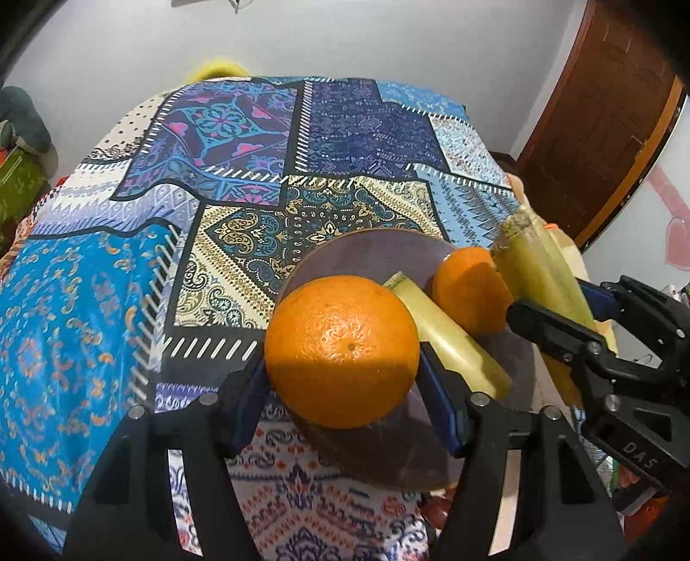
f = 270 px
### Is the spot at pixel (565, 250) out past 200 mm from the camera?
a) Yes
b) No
a

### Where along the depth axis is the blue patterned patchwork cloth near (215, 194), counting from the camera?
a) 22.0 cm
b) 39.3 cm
a

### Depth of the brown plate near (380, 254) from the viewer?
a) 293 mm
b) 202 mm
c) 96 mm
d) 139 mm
b

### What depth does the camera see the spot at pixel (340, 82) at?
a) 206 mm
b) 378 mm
b

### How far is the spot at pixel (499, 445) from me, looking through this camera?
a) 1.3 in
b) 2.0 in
b

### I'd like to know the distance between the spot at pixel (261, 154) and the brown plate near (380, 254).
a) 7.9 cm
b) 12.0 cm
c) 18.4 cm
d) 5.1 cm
c

